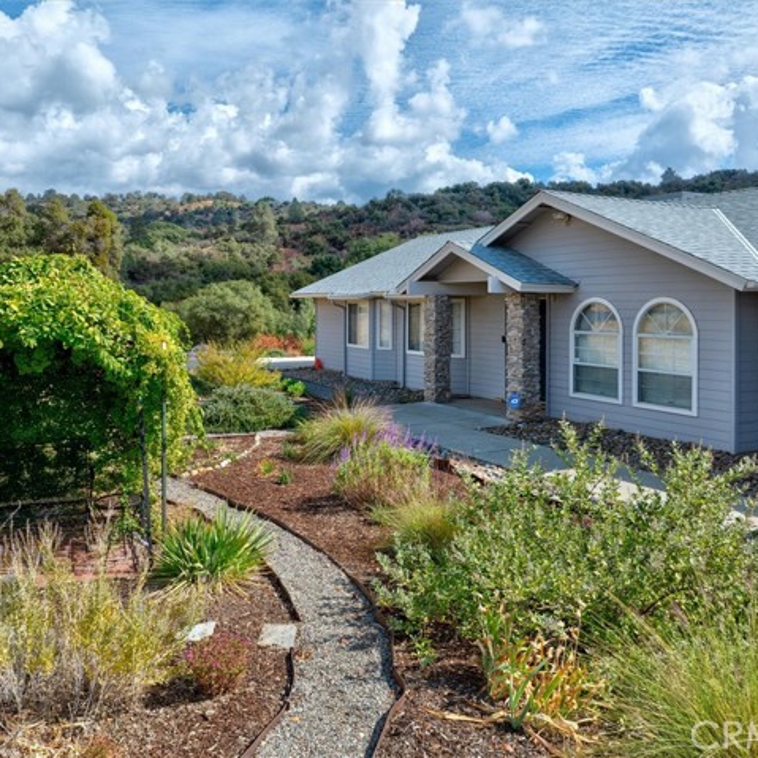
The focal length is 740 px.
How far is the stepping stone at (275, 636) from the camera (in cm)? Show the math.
Endpoints: (258, 636), (296, 636)
Actual size ≈ 26.3 cm
Size in pixels = 296 − 258 = 38 px
Distance = focal length × actual size ÷ size in pixels = 740 × 26.3 ÷ 38 = 512.2 cm
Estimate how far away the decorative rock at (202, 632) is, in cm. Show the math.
Endpoints: (184, 637), (216, 627)
Actual size ≈ 22.7 cm
Size in pixels = √((216 − 184)² + (637 − 627)²) = 34 px
Distance = focal length × actual size ÷ size in pixels = 740 × 22.7 ÷ 34 = 494.1 cm
